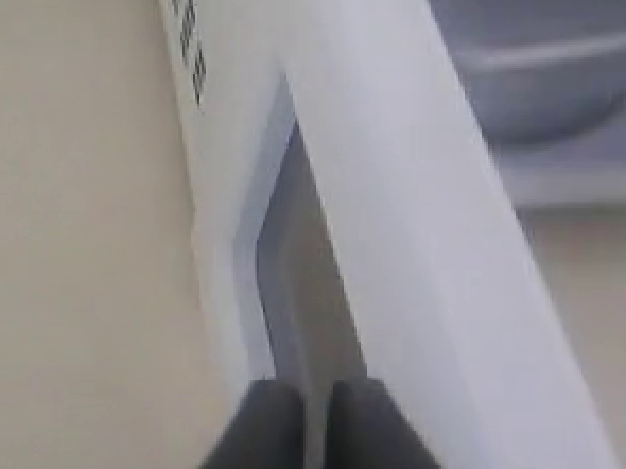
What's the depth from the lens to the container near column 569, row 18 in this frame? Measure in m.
Approximately 0.551 metres.
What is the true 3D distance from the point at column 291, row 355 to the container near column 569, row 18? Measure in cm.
That's roughly 25.6 centimetres.
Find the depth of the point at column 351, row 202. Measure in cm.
About 28.5 centimetres from the camera.
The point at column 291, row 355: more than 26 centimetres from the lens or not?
yes
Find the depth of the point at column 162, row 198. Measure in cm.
Estimated at 57.1 centimetres.
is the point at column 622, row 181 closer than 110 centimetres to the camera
yes
